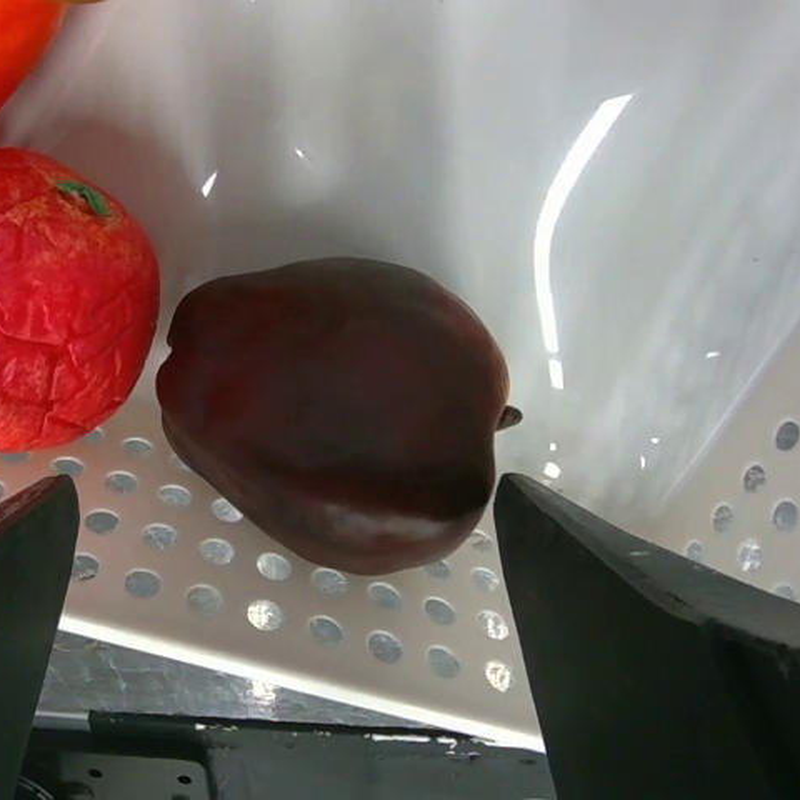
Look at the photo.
Q: Suppose the red wrinkled fruit at 10,307 stays put and the maroon fruit at 334,375 gets nudged toward it. Seen from the camera, does the maroon fruit at 334,375 slide right or left?
A: left
Q: After img = np.fliplr(img), which side of the maroon fruit at 334,375 is the red wrinkled fruit at 10,307 on, left or right?
A: right
